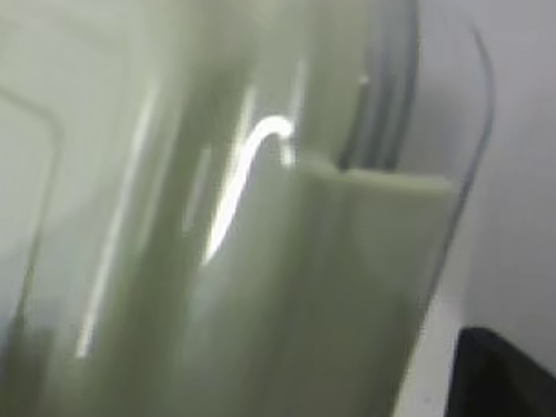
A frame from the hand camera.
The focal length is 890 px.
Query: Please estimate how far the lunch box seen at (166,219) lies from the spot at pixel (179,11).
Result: 2.1 cm
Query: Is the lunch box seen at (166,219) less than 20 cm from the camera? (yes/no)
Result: yes
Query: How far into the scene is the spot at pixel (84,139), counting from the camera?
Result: 9.8 cm
